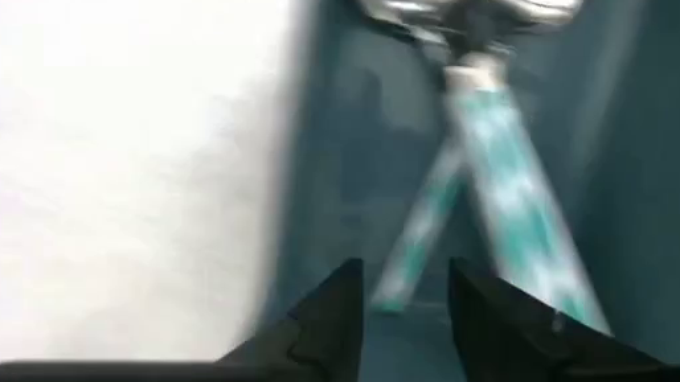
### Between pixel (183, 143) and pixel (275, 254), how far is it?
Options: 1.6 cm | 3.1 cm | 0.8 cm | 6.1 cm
6.1 cm

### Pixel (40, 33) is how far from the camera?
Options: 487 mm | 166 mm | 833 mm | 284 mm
166 mm

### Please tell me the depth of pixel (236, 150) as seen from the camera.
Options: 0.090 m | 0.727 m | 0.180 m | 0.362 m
0.180 m

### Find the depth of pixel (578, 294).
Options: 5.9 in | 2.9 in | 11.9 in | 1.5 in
5.9 in

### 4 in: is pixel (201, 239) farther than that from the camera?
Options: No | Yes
Yes

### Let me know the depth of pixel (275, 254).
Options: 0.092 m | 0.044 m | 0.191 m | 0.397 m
0.191 m

